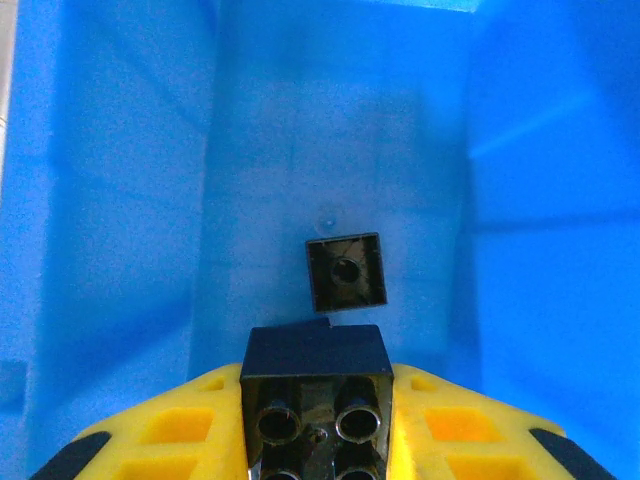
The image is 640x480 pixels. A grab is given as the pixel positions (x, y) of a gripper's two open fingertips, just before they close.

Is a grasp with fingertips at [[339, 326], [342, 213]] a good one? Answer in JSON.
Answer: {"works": false, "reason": "blocked"}

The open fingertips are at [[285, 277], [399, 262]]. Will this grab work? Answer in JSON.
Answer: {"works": true}

